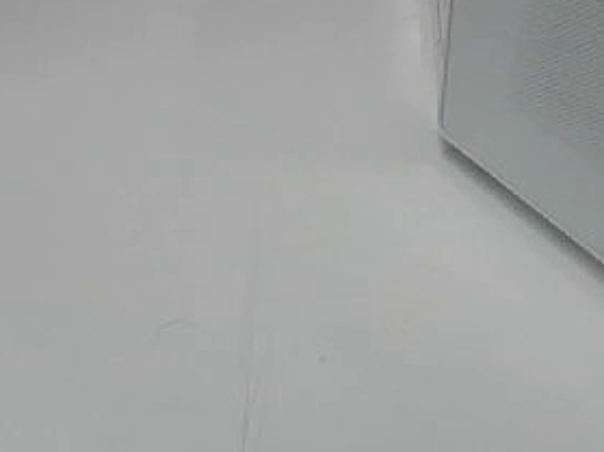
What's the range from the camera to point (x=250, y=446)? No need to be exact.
I'd estimate 43 centimetres.
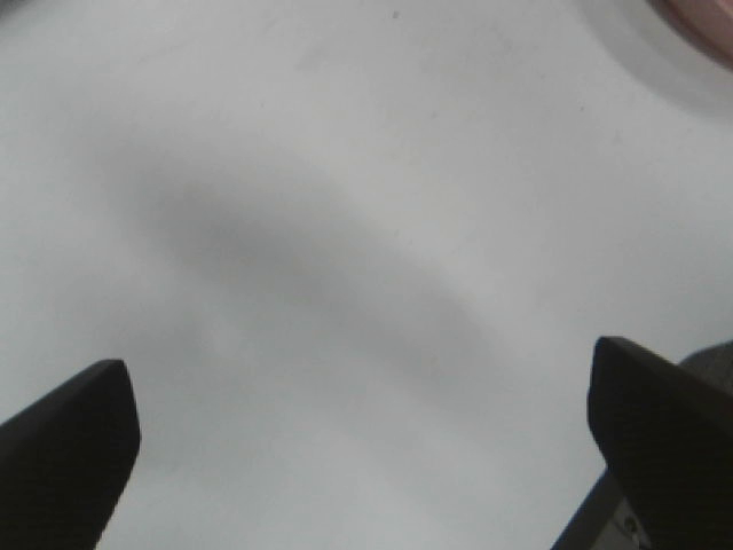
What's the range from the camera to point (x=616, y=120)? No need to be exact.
I'd estimate 30 centimetres.
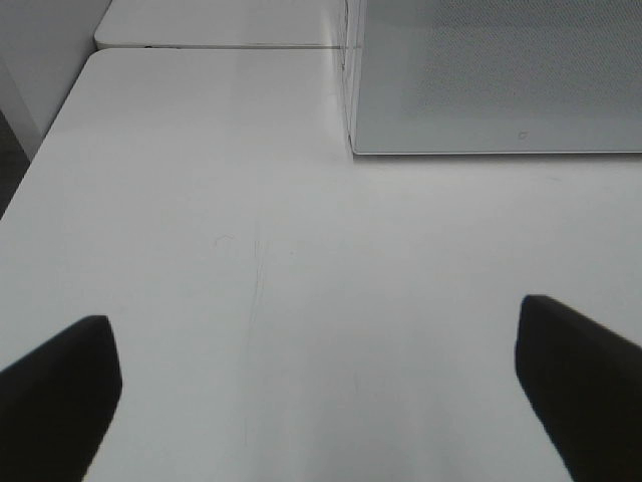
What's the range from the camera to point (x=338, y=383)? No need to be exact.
I'd estimate 38 centimetres.
